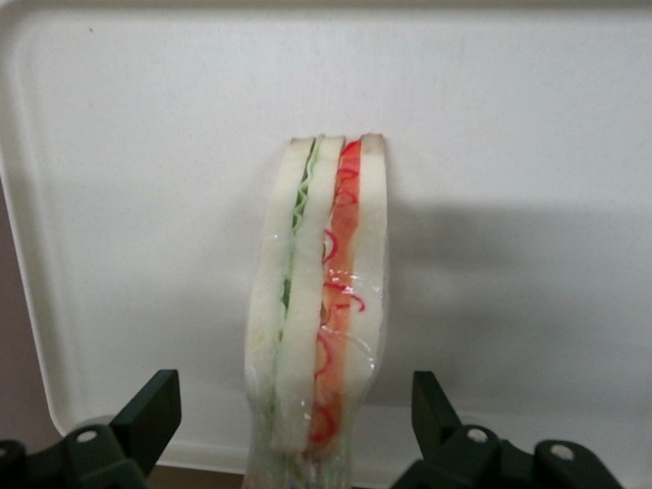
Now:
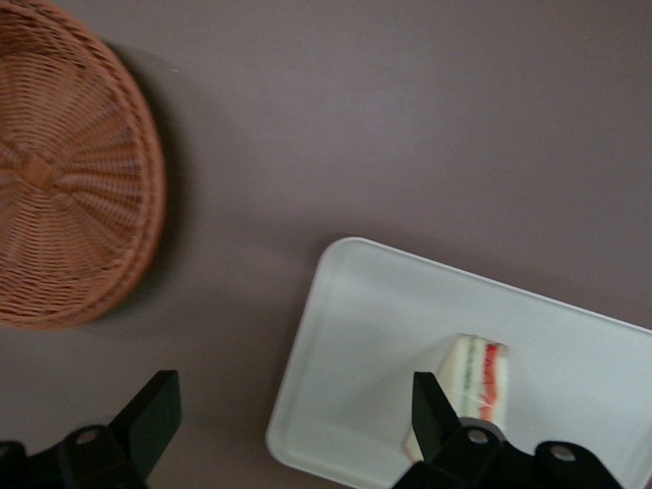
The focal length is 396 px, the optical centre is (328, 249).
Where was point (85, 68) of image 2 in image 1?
out of view
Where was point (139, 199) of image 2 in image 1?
out of view
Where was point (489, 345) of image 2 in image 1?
[344, 153]
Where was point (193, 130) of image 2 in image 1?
out of view
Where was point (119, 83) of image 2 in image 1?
out of view
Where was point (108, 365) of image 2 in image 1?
out of view
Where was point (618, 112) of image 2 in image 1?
out of view
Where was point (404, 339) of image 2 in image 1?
[195, 191]
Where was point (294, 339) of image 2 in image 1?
[26, 248]
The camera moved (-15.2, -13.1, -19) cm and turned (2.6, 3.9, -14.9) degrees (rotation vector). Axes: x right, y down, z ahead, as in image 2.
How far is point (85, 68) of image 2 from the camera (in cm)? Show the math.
Same point in image 1: out of view, so can't triangulate
Depth ≈ 35.5 cm
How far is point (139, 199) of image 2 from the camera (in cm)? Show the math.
Same point in image 1: out of view, so can't triangulate
Depth ≈ 38.1 cm
